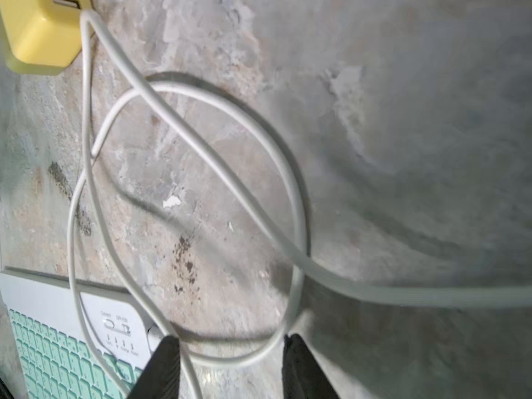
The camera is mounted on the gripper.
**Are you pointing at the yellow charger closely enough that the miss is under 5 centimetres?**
nope

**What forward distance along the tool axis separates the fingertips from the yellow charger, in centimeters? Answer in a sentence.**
The yellow charger lies ahead of the gripper tips, along the gripper axis, by 7.6 centimetres.

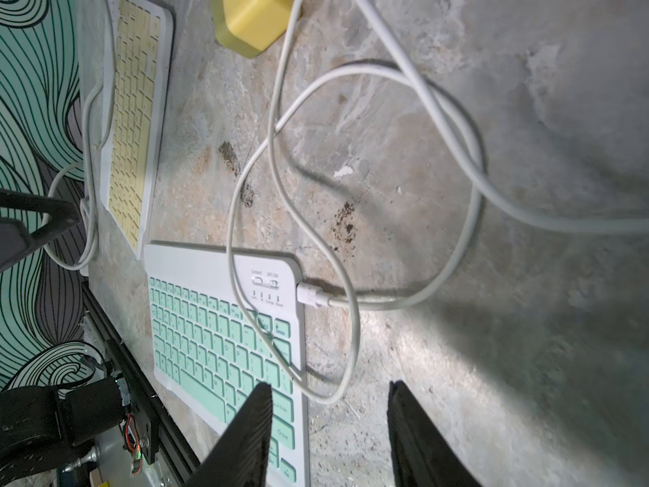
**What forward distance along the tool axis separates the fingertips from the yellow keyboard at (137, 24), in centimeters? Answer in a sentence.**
The yellow keyboard lies ahead of the gripper tips, along the gripper axis, by 26.8 centimetres.

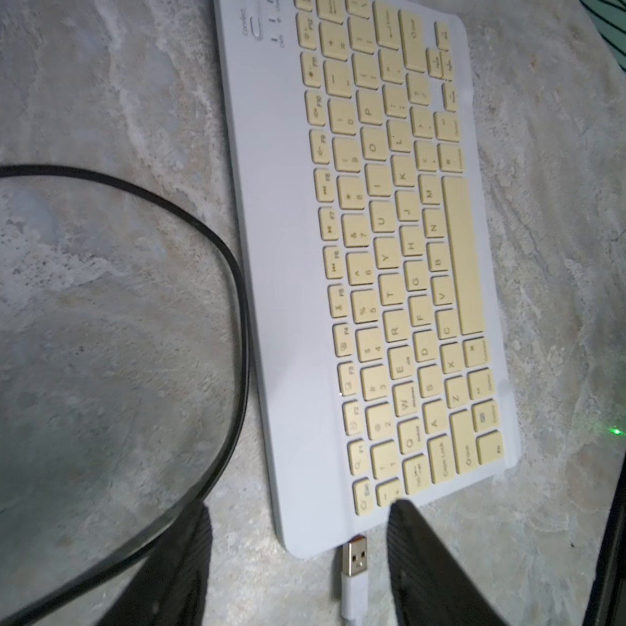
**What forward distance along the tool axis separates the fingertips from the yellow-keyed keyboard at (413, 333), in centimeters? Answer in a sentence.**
The yellow-keyed keyboard at (413, 333) lies ahead of the gripper tips, along the gripper axis, by 9.5 centimetres.

